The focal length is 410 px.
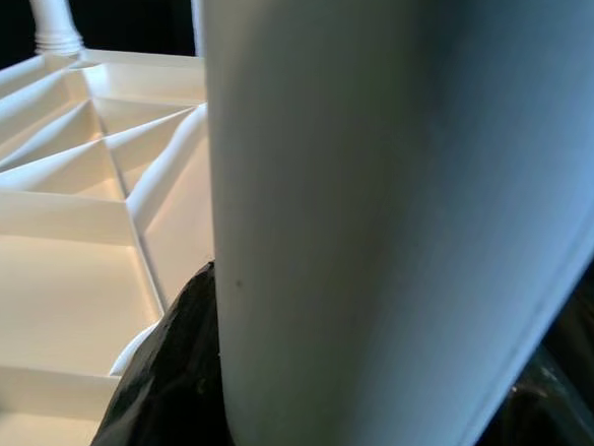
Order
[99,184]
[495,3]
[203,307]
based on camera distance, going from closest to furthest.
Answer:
1. [495,3]
2. [203,307]
3. [99,184]

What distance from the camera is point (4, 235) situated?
0.799ft

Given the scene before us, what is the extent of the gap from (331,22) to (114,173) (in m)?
0.285

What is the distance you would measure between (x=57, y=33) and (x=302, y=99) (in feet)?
1.765

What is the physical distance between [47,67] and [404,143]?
0.528 m

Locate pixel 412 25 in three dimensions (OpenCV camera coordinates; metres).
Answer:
(0.011, -0.019, 0.039)

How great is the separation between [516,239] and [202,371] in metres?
0.045

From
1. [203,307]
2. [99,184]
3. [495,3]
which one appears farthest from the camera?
[99,184]

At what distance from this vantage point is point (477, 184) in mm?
45

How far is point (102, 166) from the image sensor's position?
0.295 metres

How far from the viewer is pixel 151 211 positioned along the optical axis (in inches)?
10.22

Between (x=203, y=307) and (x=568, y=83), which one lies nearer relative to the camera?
(x=568, y=83)

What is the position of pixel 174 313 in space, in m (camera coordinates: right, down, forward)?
(-0.020, 0.015, 0.067)

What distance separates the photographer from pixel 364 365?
0.185 feet

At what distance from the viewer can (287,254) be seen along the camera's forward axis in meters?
0.053

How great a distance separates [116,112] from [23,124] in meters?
0.080

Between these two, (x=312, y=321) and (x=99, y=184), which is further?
(x=99, y=184)

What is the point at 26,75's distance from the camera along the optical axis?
0.423 m

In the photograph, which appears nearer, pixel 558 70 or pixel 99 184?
pixel 558 70

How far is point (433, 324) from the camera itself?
0.176ft

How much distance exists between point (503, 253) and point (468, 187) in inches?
0.43

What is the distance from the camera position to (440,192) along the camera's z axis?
46mm

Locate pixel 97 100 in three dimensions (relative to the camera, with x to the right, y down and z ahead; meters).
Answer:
(-0.192, -0.119, 0.390)
